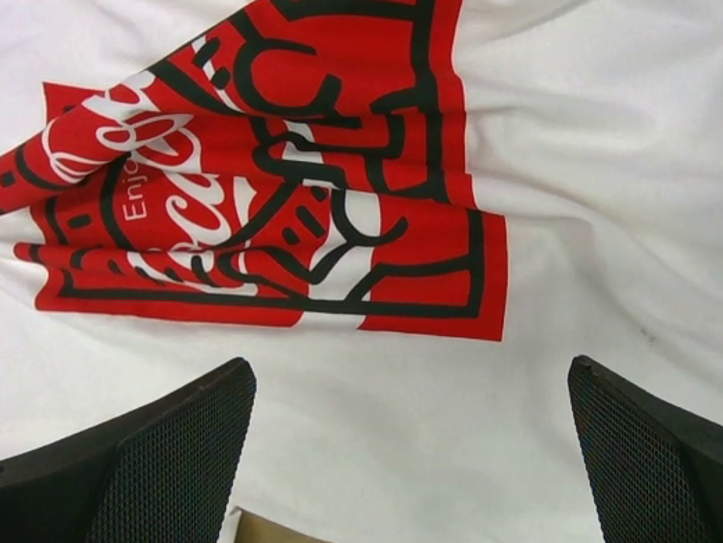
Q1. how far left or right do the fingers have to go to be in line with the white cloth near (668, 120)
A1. I'd say 103 mm to the right.

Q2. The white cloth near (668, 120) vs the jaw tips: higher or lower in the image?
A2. The white cloth near (668, 120) is higher in the image.

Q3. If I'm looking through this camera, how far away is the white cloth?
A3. It's 218 mm away.

